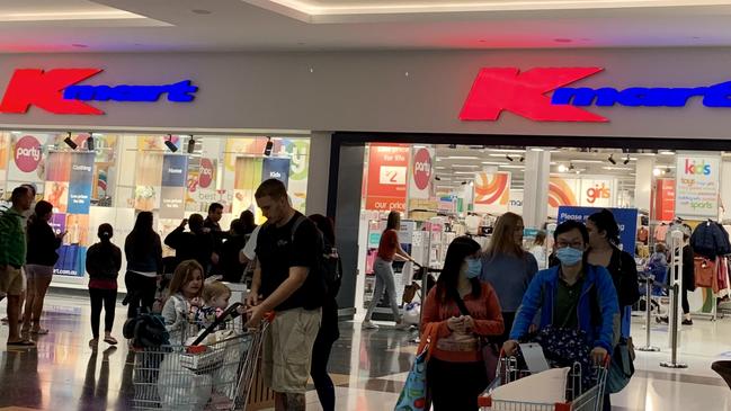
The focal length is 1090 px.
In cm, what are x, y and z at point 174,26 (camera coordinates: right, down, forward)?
(-224, -210, 1280)

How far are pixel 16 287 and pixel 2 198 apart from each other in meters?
8.12

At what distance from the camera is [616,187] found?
65.5 ft

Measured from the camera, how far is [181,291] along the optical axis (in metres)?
6.60

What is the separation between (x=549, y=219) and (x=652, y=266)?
19.6 ft

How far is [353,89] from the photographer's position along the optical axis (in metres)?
13.8

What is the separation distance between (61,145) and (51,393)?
1071cm

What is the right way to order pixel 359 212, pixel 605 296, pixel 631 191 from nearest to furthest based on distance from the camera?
pixel 605 296 < pixel 359 212 < pixel 631 191

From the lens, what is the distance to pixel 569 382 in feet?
16.3

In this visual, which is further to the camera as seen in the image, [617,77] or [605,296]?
[617,77]

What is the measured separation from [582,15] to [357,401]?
4.67 metres

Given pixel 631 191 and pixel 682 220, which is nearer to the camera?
pixel 682 220

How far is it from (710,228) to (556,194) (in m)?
3.06

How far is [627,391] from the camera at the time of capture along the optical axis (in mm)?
10102

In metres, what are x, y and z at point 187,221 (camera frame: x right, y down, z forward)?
(-2.13, 0.19, 13.09)

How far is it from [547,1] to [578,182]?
9243mm

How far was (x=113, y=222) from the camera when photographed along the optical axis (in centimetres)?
1803

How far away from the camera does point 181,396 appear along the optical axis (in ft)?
16.0

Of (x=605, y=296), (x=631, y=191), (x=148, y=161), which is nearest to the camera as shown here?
(x=605, y=296)

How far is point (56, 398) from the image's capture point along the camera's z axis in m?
7.89

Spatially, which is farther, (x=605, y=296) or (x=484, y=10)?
(x=484, y=10)

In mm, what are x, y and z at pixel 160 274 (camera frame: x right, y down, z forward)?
(-2207, 740, 11758)

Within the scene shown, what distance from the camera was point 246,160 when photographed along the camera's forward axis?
54.7 ft
